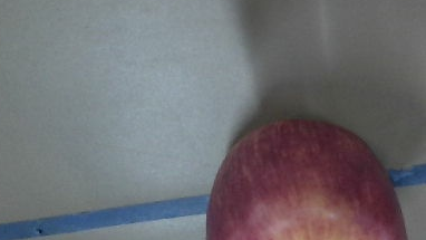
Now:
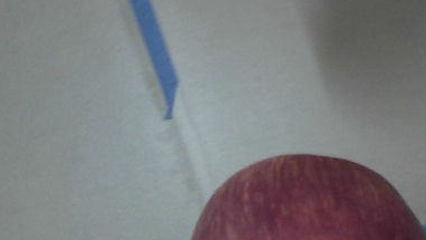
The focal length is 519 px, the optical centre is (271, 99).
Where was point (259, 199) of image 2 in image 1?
moved
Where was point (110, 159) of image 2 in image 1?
[184, 14]
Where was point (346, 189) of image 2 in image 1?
moved
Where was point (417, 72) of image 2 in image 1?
out of view
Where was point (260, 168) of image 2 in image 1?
moved
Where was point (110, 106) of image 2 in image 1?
out of view
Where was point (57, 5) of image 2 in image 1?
out of view
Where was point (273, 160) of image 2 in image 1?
moved
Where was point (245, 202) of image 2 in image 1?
moved
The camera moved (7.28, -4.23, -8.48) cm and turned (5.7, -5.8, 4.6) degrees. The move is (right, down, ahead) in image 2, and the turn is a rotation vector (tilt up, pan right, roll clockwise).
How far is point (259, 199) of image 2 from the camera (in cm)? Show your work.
In image 1: it moved, so can't triangulate
Depth by eye ≈ 12.7 cm
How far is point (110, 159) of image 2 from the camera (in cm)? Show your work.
In image 1: (184, 14)
Lens distortion: small
Without the rotation = (184, 14) rotated by (-5.7, 5.8, -4.6) degrees = (234, 72)
Disparity in x = 234 - 110 = 124 px
Pixels from centre = 234 - 271 = -37 px
Depth = (focal length * move right - pixels from centre * move ahead) / disparity = (519 * 7.28 - (-37) * (-8.48)) / 124 = (3778.32 - 313.76) / 124 = 3464.56 / 124 = 27.9 cm
